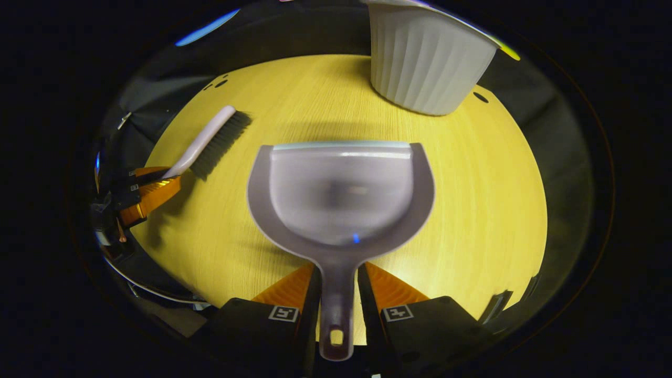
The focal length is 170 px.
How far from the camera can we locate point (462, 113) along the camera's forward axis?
0.241 meters

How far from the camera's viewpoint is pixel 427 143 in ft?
0.727

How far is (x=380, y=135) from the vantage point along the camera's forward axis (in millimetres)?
229

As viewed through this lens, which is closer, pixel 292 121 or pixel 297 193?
pixel 297 193

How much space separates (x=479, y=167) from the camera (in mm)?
204

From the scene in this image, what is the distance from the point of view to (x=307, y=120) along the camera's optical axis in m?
0.243

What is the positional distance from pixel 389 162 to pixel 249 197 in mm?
152

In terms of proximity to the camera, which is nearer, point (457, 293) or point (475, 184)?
point (457, 293)

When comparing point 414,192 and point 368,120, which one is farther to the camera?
point 368,120

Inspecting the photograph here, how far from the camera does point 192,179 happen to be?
0.717 ft

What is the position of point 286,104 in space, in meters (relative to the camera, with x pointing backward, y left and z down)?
(-0.260, 0.092, -0.186)

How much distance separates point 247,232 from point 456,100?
0.386m

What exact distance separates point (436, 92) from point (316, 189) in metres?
0.237

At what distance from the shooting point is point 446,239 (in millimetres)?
175

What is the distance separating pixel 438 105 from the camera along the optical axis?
20.1cm

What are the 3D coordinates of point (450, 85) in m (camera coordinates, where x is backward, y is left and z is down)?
(-0.148, -0.161, -0.173)

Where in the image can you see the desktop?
[488,199]
